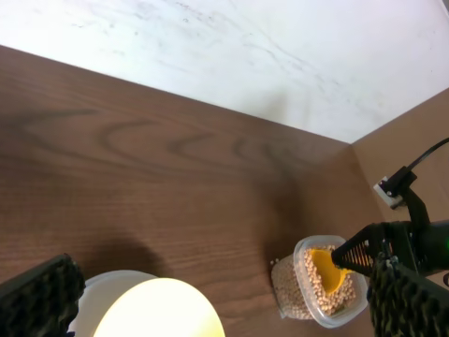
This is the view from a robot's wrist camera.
**how far is the yellow scoop near 327,281 away from the gripper tips**
40 cm

